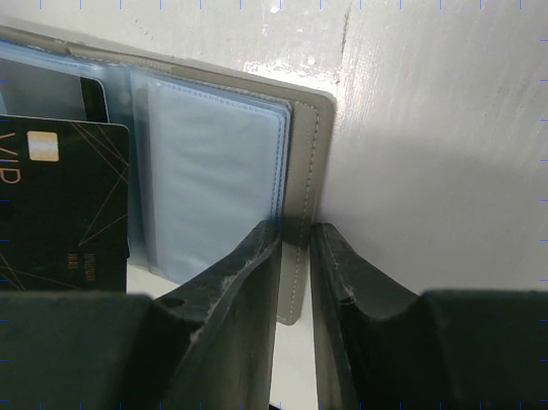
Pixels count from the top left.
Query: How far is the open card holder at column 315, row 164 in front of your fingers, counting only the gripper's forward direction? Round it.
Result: 0.01 m
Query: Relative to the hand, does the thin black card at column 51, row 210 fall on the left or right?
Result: Left
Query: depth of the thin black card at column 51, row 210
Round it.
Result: 0.15 m
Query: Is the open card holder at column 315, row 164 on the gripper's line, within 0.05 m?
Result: Yes
